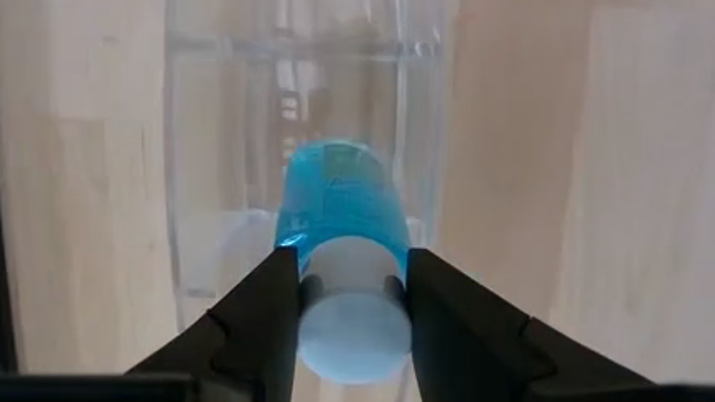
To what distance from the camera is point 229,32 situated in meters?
0.201

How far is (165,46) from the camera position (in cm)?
20.2

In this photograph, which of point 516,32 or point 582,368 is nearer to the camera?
point 582,368

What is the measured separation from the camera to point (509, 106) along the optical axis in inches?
8.19

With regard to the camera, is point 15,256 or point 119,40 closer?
point 119,40

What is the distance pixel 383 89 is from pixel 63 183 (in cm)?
14.1

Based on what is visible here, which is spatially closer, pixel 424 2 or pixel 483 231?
pixel 424 2

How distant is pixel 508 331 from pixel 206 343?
39 millimetres

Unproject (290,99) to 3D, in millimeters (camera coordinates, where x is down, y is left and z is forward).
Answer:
(-40, 27, 207)

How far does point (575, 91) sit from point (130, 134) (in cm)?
17.5

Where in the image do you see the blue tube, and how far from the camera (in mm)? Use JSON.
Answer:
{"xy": [338, 213], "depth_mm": 123}

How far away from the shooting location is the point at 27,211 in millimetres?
220

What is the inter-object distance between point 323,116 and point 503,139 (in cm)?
7.0

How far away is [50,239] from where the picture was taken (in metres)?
0.223

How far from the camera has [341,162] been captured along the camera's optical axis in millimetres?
156

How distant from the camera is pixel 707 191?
0.216 metres

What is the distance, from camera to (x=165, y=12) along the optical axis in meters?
0.199

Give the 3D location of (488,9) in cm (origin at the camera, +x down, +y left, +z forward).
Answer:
(-7.1, -4.8, 19.9)
